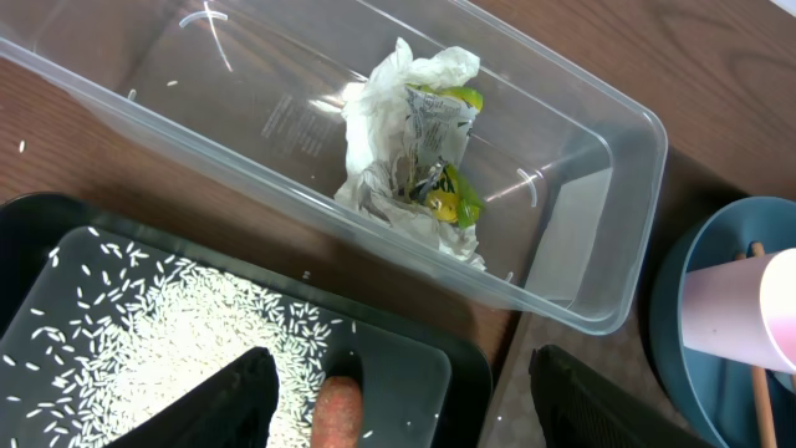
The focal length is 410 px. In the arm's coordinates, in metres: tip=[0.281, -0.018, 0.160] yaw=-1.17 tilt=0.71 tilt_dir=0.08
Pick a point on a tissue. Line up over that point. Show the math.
Tissue: pixel (398, 125)
Where the gripper would land: (329, 333)
Gap right in the image: about 0.031 m
Gap up in the image: about 0.123 m
Image right, in the arm's axes = (cos(yaw), sin(yaw)) = (cos(-1.17), sin(-1.17)) = (0.390, -0.921)
Image up, in the arm's axes = (-sin(yaw), cos(yaw)) = (0.921, 0.390)
Move = gap right * image right + gap up * image up = 0.031 * (0.390, -0.921) + 0.123 * (0.921, 0.390) = (0.125, 0.019) m
Target = tip + move = (0.281, -0.018) + (0.125, 0.019) = (0.406, 0.001) m
Distance to move = sqrt(0.125^2 + 0.019^2) = 0.126 m
Lined up already (within 0.02 m)? 0.126 >= 0.02, so no
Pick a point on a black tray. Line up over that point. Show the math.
Black tray: pixel (417, 361)
Where the gripper would land: (329, 333)
Gap right in the image: about 0.057 m
Gap up in the image: about -0.017 m
Image right, in the arm's axes = (cos(yaw), sin(yaw)) = (cos(-1.17), sin(-1.17)) = (0.390, -0.921)
Image up, in the arm's axes = (-sin(yaw), cos(yaw)) = (0.921, 0.390)
Move = gap right * image right + gap up * image up = 0.057 * (0.390, -0.921) + (-0.017) * (0.921, 0.390) = (0.007, -0.059) m
Target = tip + move = (0.281, -0.018) + (0.007, -0.059) = (0.288, -0.077) m
Distance to move = sqrt(0.007^2 + (-0.059)^2) = 0.059 m
Lined up already (within 0.02 m)? 0.059 >= 0.02, so no
